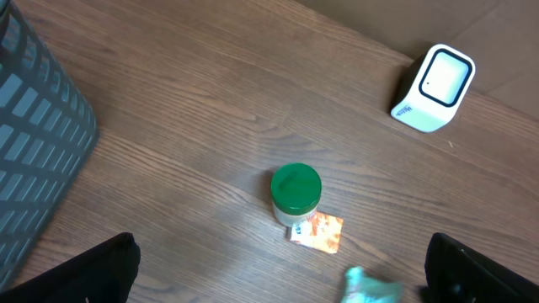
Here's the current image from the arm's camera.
1. With y measured upward from the image's bottom edge, is the y of the green-lidded jar greater than the y of the teal wrapper?
yes
2. Right or left: which direction should I push the teal wrapper to close its gap with the photo's centre line?
left
3. If the gripper needs to retreat from the teal wrapper, does it go left or right from the camera's viewpoint?
left
